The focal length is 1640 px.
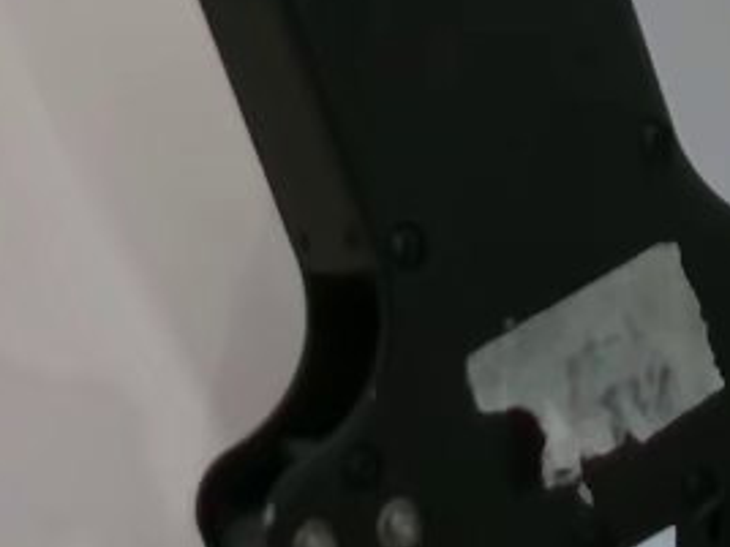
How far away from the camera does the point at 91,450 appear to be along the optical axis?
0.345 m

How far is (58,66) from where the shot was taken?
0.428 meters

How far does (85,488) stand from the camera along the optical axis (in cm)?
33.8

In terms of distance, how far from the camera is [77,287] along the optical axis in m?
0.376

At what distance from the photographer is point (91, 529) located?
33.1 centimetres

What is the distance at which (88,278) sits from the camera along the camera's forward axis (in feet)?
1.245

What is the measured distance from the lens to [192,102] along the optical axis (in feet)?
1.460

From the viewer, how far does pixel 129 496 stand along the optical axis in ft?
1.119

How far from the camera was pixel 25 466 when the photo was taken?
33.4cm

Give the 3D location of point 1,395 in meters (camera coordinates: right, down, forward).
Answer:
(-0.072, 0.025, 0.344)

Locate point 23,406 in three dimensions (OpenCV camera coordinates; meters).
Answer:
(-0.068, 0.027, 0.345)

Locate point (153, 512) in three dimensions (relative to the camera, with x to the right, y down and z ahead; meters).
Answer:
(-0.042, 0.048, 0.341)
